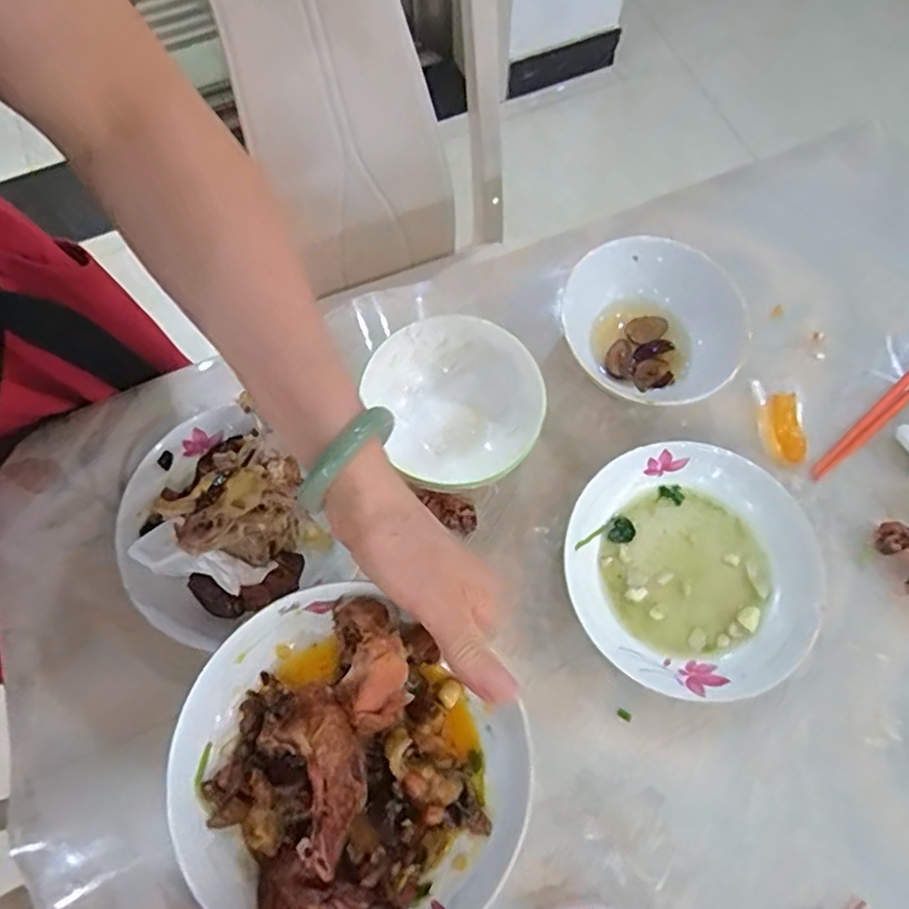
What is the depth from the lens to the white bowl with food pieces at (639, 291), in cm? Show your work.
Edge pixels: (561, 321), (750, 321)
Actual size across the line of sight ~ 14.4 cm
Size in pixels = 750 - 561 = 189 px
Focal length ~ 650 px
Depth = focal length * actual size / size in pixels = 650 * 14.4 / 189 = 49.5 cm
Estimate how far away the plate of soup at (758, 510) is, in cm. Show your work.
Edge pixels: (564, 570), (824, 570)
Actual size across the line of sight ~ 18.0 cm
Size in pixels = 824 - 564 = 260 px
Depth = focal length * actual size / size in pixels = 650 * 18.0 / 260 = 45.0 cm
